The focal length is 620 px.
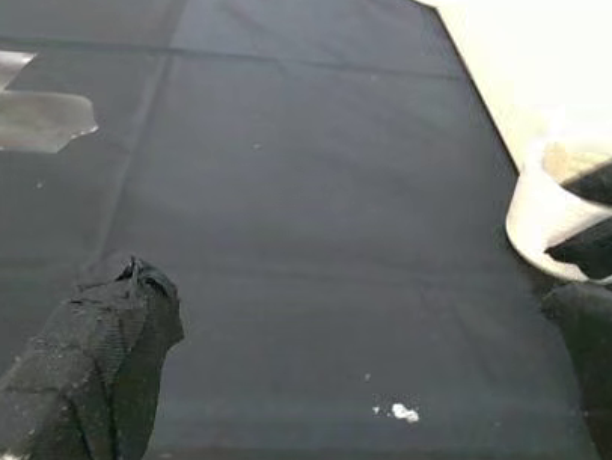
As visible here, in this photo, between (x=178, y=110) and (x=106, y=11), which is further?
(x=106, y=11)

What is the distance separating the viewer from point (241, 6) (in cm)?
43.0

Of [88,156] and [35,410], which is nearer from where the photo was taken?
[35,410]

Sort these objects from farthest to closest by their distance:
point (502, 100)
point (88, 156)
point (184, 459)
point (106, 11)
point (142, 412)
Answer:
point (106, 11) → point (502, 100) → point (88, 156) → point (184, 459) → point (142, 412)

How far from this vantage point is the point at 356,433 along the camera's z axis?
0.174m

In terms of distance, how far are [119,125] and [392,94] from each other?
147mm

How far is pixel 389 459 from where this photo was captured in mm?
169

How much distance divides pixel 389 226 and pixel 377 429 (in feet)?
0.302

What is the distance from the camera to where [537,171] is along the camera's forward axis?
0.752 ft

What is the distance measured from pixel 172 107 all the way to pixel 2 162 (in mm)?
84

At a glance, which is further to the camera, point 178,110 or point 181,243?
point 178,110

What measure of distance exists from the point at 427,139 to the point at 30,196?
0.591 ft

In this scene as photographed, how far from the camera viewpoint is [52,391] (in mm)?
66

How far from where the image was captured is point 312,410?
0.178 m

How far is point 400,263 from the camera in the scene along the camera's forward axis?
0.753 feet

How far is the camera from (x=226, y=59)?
0.356m

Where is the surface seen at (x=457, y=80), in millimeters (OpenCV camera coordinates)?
(90, -88, 360)

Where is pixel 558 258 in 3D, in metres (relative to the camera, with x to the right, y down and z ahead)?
(0.093, 0.011, 0.224)

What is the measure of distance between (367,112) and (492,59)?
8.4 centimetres

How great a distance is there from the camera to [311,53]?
14.77 inches

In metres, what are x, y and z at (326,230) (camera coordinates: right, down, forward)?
(0.009, 0.000, 0.242)

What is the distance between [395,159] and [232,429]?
15.8cm

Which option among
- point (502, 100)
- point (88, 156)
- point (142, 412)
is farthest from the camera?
point (502, 100)
